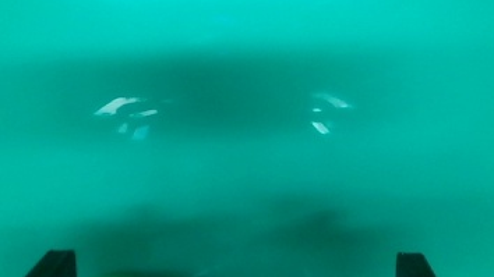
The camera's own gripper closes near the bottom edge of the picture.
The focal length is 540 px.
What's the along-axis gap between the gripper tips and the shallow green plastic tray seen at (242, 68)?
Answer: Still 3.8 centimeters.
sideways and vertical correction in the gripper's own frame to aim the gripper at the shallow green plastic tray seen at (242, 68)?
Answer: Move the gripper 0.1 centimeters left and 5.6 centimeters up.
